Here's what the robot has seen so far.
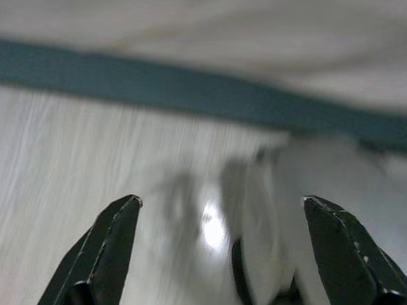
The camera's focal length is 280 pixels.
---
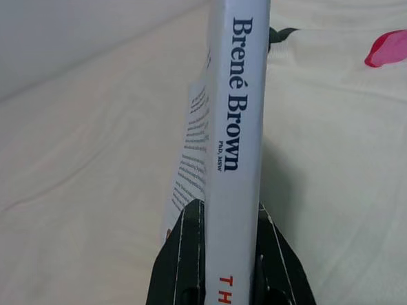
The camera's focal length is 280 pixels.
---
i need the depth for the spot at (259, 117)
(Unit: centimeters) 6.7 cm
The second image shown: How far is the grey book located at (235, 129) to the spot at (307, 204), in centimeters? 15.7 cm
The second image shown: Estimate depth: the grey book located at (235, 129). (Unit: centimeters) 6.7 cm
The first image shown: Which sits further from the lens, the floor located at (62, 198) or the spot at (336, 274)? the floor located at (62, 198)
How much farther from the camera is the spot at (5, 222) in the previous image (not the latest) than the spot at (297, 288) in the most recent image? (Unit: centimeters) 38.4 cm
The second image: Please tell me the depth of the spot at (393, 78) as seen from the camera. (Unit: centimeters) 24.6 cm
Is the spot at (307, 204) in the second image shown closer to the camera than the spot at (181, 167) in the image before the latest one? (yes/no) yes
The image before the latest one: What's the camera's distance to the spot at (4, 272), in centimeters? 43.5 cm
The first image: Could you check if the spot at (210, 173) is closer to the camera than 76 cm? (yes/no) yes
